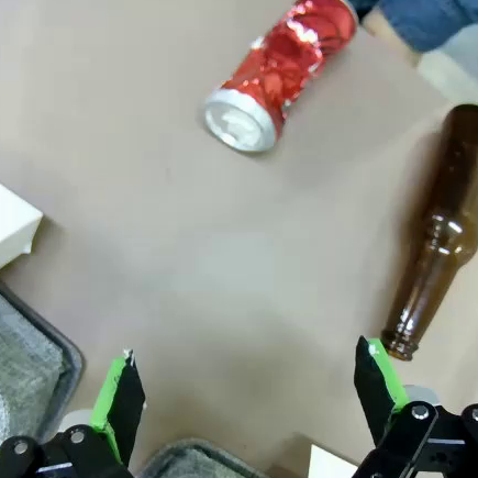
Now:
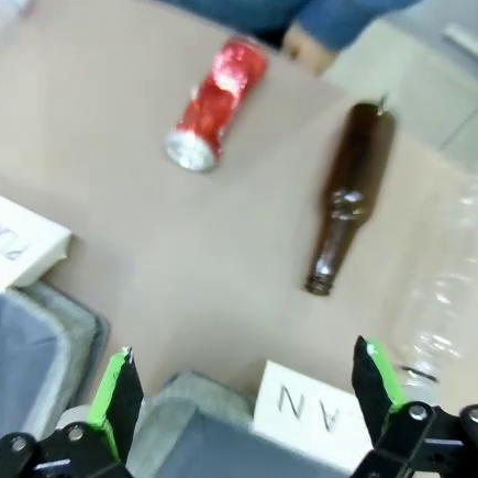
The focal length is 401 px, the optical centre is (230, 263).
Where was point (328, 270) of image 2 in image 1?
[414, 325]
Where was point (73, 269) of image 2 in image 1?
[40, 269]
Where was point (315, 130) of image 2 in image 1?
[405, 127]
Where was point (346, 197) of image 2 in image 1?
[449, 223]
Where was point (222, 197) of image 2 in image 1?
[275, 196]
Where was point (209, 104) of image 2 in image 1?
[278, 59]
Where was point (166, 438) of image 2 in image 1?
out of view
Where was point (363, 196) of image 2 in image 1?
[465, 226]
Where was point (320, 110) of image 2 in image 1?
[411, 103]
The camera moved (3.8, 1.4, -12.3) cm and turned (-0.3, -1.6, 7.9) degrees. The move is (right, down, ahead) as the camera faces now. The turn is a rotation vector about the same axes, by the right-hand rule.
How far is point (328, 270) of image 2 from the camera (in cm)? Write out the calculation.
Same point in image 1: (414, 325)
Lens distortion: too large to triangulate
Depth ≈ 35.0 cm
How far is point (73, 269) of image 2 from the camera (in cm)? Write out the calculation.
Same point in image 1: (40, 269)
Lens distortion: too large to triangulate
Depth ≈ 36.7 cm
